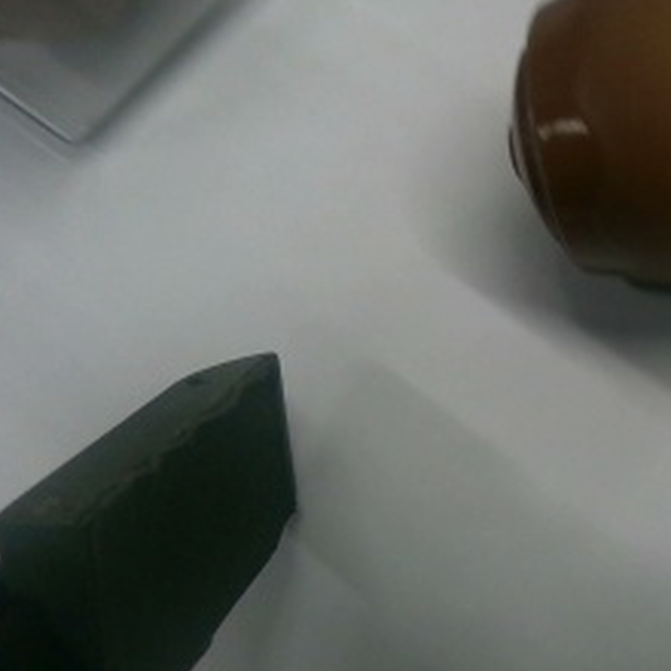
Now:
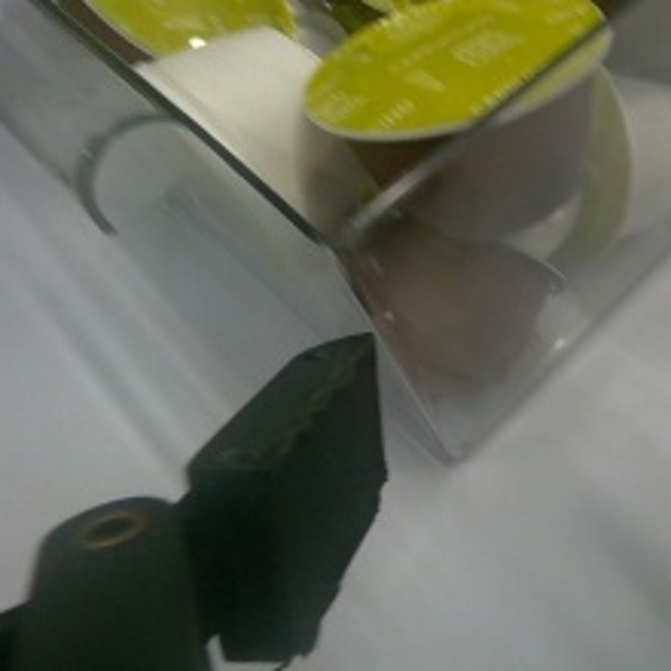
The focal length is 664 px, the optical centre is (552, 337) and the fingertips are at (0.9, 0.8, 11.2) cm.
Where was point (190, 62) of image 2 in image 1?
out of view
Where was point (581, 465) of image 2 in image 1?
[268, 138]
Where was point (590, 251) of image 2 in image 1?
out of view
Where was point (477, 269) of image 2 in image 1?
out of view
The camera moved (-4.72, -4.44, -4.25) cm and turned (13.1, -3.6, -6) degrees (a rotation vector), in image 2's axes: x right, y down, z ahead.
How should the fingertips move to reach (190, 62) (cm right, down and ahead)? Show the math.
In image 1: out of view, so can't triangulate
Estimated depth ≈ 12.0 cm
Right of the camera = (x - centre x) × depth / focal length = (190 - 552) × 12.0 / 664 = -6.5 cm
Down from the camera = (y - centre y) × depth / focal length = (62 - 337) × 12.0 / 664 = -5.0 cm
From the fingertips = (right, down, depth) - fingertips = (-6.5, -5.0, 12.0) - (0.9, 0.8, 11.2) = (-7.4, -5.8, 0.8) cm
Between the fingers? no
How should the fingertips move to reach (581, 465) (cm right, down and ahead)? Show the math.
In image 1: (268, 138)
Lens distortion: small
Corrected for the turn = (268, 138) rotated by (-13.1, 3.6, 6) degrees = (340, 274)
Shift in x = 340 - 581 = -241 px
Pixels from centre = 340 - 552 = -212 px
Depth = (focal length × move right - pixels from centre × move ahead) / shift = (664 × (-4.72) - (-212) × (-4.25)) / (-241) = (-3134.08 - 901) / (-241) = -4035.08 / (-241) = 16.7 cm
Right of the camera = (x - centre x) × depth / focal length = (581 - 552) × 16.7 / 664 = 0.7 cm
Down from the camera = (y - centre y) × depth / focal length = (465 - 337) × 16.7 / 664 = 3.2 cm
From the fingertips = (right, down, depth) - fingertips = (0.7, 3.2, 16.7) - (0.9, 0.8, 11.2) = (-0.2, 2.4, 5.5) cm
Between the fingers? no
